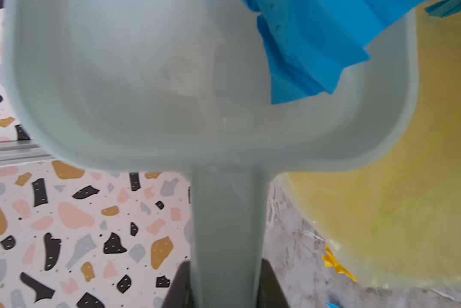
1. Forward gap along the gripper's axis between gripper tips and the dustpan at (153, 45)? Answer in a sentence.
The along-axis distance from the fingertips to the dustpan at (153, 45) works out to 0.039 metres.
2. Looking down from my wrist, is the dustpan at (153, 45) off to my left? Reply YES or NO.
YES
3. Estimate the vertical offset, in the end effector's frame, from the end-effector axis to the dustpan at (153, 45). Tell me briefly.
It's 0.062 metres up in the gripper's frame.
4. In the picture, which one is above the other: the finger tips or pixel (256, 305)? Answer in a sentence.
In the picture, the finger tips are above pixel (256, 305).
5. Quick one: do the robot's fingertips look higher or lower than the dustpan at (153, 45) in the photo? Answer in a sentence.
The robot's fingertips are lower in the photo.
